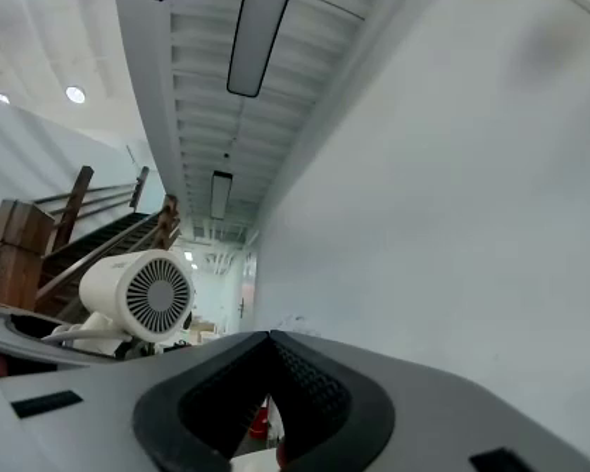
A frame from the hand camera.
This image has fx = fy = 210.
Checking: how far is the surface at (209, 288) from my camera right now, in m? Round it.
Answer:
approx. 3.91 m
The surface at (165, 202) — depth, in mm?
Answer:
approx. 2420 mm
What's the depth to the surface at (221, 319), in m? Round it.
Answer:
approx. 3.79 m
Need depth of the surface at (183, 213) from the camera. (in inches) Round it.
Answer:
approx. 123 in
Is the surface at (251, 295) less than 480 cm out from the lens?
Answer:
yes
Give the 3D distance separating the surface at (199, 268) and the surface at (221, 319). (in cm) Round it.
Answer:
approx. 110 cm
